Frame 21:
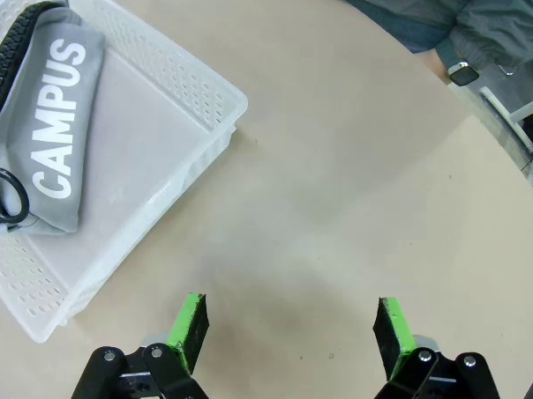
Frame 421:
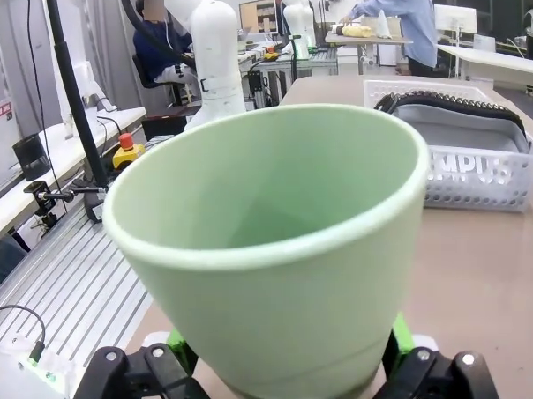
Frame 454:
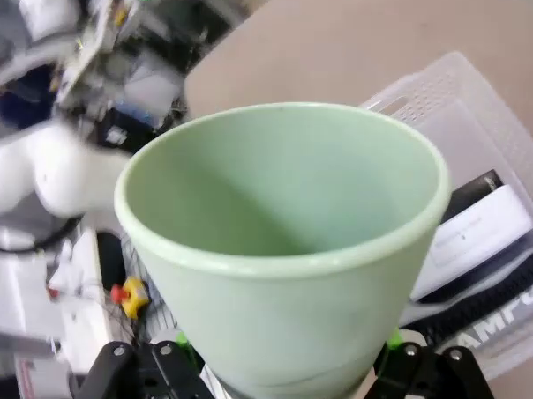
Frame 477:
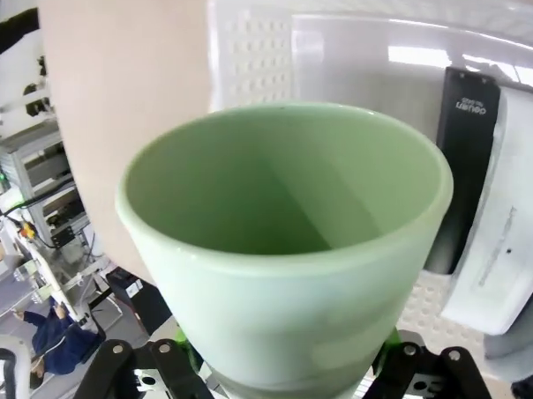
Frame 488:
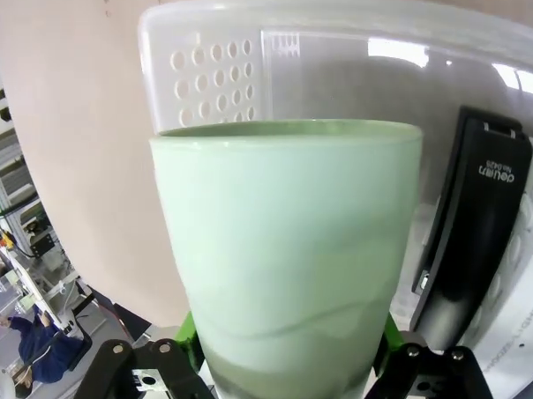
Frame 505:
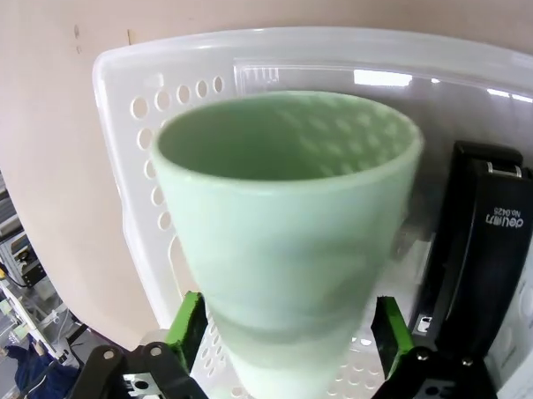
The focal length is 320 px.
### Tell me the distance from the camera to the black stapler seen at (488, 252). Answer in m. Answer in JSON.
{"value_m": 0.091}

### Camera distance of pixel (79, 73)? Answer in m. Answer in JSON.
{"value_m": 0.199}

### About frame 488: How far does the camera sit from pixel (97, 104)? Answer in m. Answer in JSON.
{"value_m": 0.252}

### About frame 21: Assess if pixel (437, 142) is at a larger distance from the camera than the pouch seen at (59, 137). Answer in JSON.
{"value": true}

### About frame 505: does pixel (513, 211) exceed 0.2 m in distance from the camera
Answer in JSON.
{"value": false}

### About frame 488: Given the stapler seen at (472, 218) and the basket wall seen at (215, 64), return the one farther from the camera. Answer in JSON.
{"value": "basket wall"}

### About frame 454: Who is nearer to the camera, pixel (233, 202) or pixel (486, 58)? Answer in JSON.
{"value": "pixel (233, 202)"}

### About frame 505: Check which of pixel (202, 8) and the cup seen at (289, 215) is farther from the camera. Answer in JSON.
{"value": "pixel (202, 8)"}

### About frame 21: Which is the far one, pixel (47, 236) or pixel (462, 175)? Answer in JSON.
{"value": "pixel (462, 175)"}

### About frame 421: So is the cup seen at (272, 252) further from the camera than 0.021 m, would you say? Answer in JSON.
{"value": true}

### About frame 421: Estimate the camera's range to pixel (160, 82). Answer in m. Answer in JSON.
{"value_m": 2.560}

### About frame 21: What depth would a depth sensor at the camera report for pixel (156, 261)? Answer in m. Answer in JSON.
{"value_m": 0.245}

